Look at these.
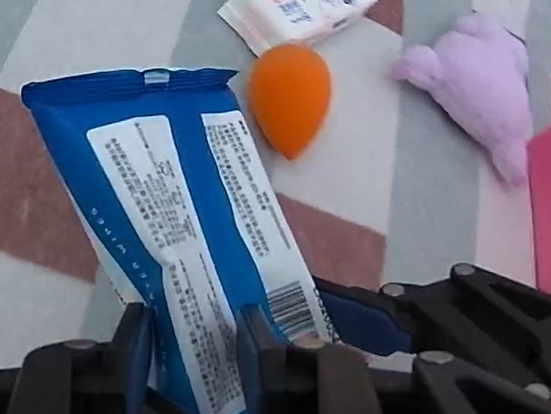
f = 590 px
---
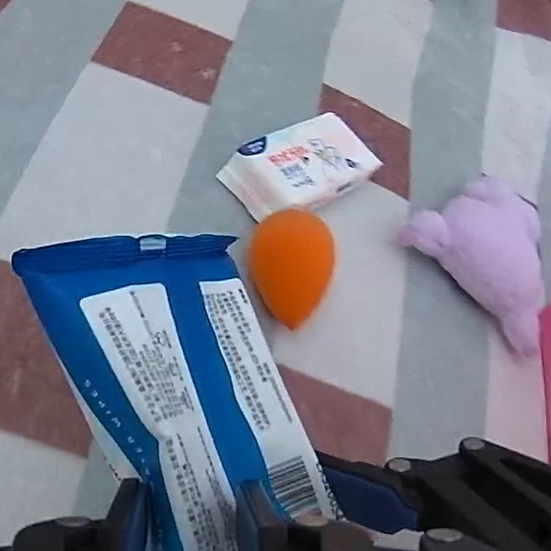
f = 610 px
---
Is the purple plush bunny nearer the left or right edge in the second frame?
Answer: right
